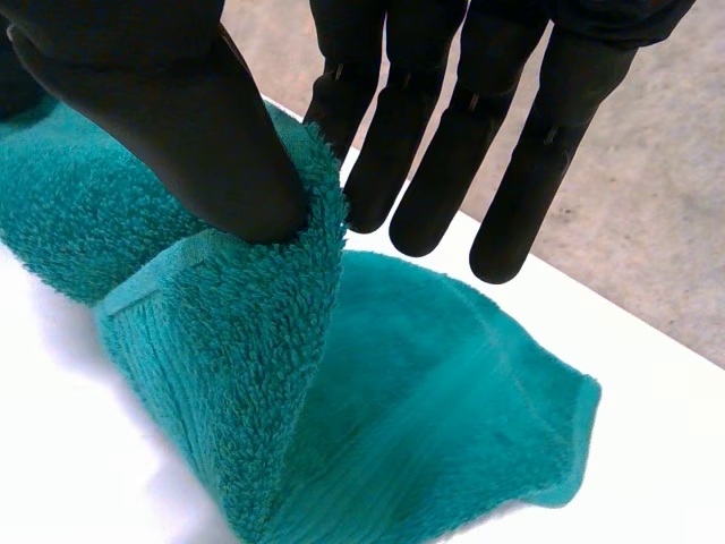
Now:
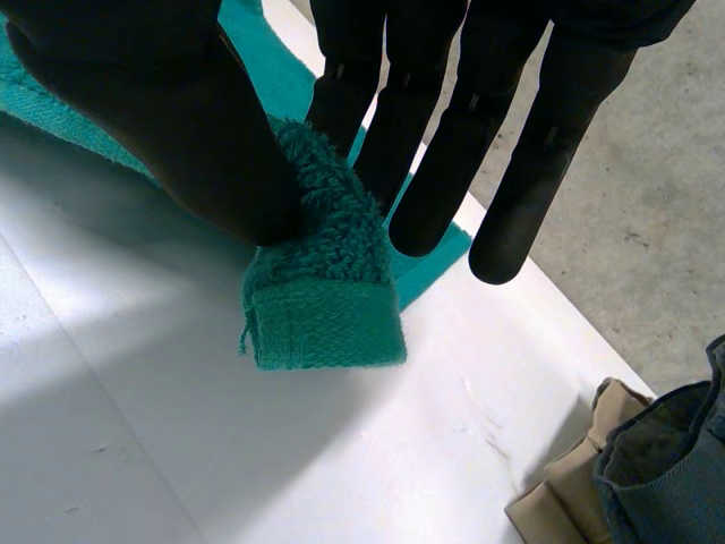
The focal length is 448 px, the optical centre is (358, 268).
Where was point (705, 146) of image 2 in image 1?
out of view
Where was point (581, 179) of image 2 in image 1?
[661, 233]
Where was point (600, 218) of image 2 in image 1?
[693, 263]
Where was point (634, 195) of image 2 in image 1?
[721, 236]
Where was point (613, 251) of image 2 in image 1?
[717, 291]
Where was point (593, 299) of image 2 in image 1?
[711, 341]
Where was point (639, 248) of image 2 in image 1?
out of view
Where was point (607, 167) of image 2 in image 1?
[684, 216]
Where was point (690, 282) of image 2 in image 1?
out of view
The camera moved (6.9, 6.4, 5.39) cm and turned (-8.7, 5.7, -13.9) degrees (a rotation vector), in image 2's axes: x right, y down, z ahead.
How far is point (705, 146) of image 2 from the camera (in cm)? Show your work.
Same point in image 1: out of view, so can't triangulate
Estimated depth ≈ 48.0 cm
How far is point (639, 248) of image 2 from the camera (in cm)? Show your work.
Same point in image 1: out of view, so can't triangulate
Estimated depth ≈ 53.1 cm
